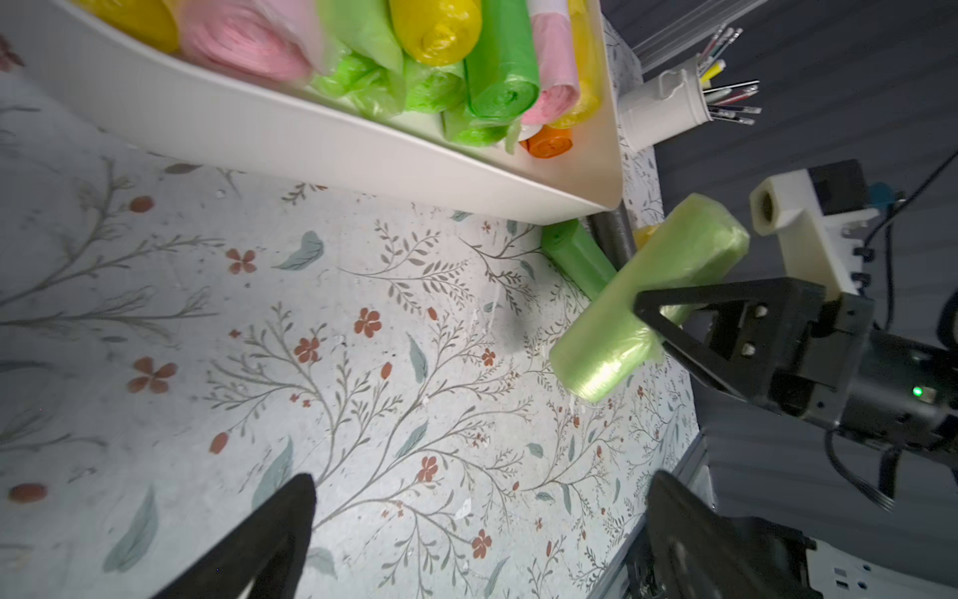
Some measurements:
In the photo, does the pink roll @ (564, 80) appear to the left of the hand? no
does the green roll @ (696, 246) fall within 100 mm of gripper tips no
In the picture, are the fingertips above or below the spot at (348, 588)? above
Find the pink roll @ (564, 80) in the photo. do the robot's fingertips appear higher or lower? lower
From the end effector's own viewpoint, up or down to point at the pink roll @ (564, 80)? up
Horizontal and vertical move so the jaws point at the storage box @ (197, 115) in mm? 90 mm left / 89 mm up
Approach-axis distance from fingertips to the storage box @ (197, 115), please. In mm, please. 58 mm
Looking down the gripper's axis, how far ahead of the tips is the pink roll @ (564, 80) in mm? 204 mm
